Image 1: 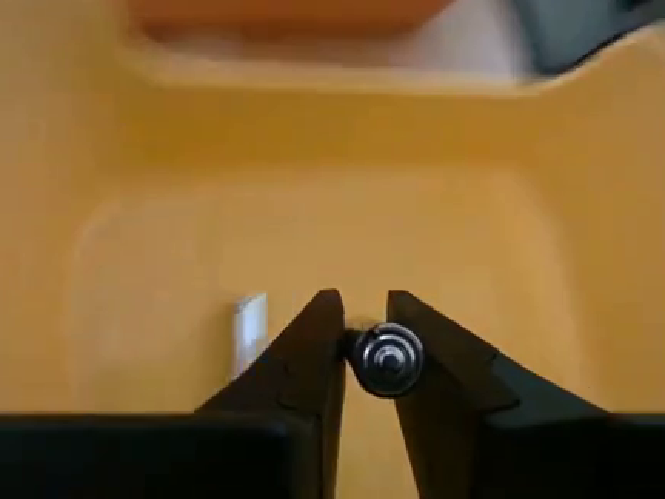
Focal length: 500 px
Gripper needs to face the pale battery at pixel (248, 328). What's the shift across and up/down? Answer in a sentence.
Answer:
Depth aside, aligning with the pale battery at pixel (248, 328) needs a move of 0.033 m to the left and 0.029 m down.
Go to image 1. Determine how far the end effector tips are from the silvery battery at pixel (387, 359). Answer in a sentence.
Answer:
The gap from the gripper tips to the silvery battery at pixel (387, 359) is around 0.031 m.
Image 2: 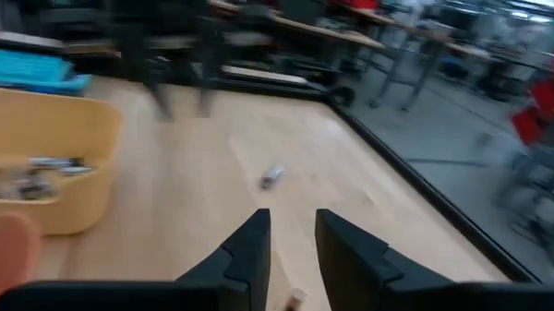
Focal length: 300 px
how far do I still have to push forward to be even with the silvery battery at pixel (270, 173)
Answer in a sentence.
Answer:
In the pointing direction, the distance still to close between the jaws and the silvery battery at pixel (270, 173) is 0.282 m.
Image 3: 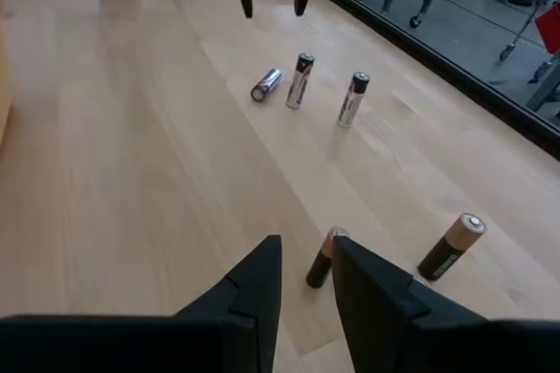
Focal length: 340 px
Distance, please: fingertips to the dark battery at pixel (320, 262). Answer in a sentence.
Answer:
The distance from the fingertips to the dark battery at pixel (320, 262) is 0.061 m.
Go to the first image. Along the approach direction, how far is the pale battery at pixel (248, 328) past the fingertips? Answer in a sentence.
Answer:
The remaining forward travel before the fingers are even with the pale battery at pixel (248, 328) is 0.041 m.
